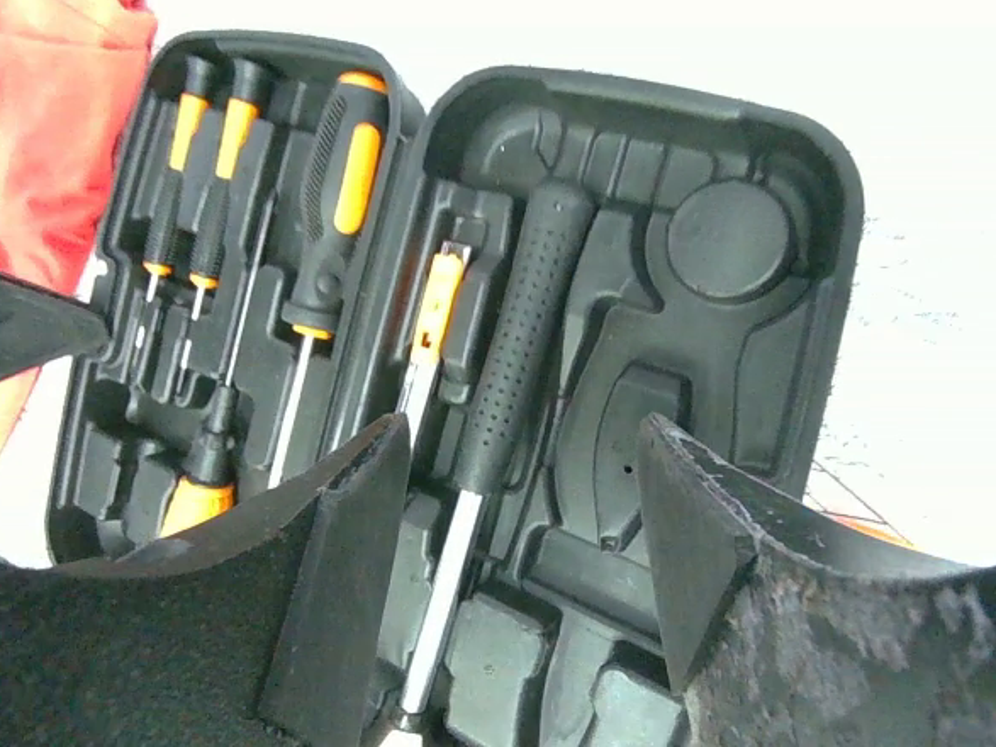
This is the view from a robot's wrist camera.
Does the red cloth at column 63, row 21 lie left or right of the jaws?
Left
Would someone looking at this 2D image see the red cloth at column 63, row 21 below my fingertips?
No
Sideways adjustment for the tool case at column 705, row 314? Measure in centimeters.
Right 5.7 cm
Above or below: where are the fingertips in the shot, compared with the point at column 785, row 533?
Above
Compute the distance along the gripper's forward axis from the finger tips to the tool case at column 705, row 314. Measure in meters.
Approx. 0.060 m
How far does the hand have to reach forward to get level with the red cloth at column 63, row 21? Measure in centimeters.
Approx. 23.2 cm
